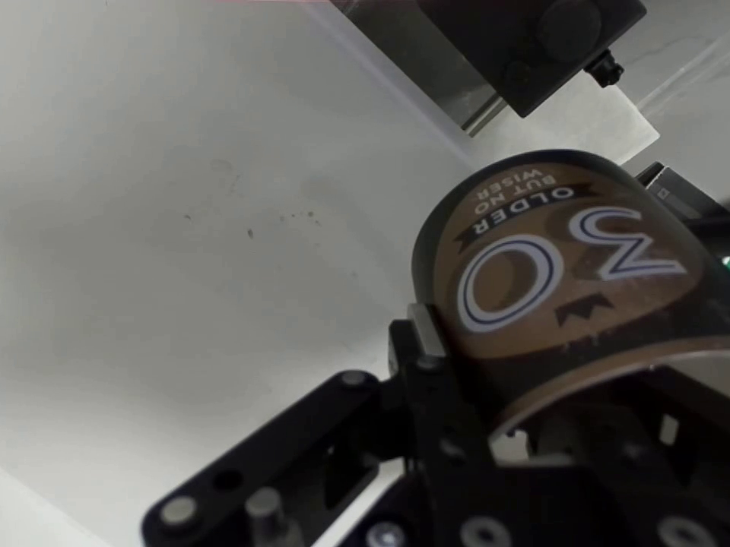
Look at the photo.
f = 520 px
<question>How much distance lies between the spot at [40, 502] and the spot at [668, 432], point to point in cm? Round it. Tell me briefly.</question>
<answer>Around 62 cm, point to point.</answer>
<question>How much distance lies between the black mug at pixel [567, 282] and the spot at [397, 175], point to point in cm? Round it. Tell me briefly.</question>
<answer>Around 15 cm, point to point.</answer>
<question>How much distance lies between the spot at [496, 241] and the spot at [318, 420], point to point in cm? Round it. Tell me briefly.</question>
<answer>Around 7 cm, point to point.</answer>
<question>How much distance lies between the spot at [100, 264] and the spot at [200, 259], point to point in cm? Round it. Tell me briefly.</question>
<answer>Around 8 cm, point to point.</answer>
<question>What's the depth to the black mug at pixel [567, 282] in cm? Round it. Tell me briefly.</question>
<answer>About 12 cm from the camera.</answer>
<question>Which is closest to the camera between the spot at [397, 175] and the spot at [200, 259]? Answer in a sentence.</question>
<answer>The spot at [397, 175] is closer to the camera.</answer>
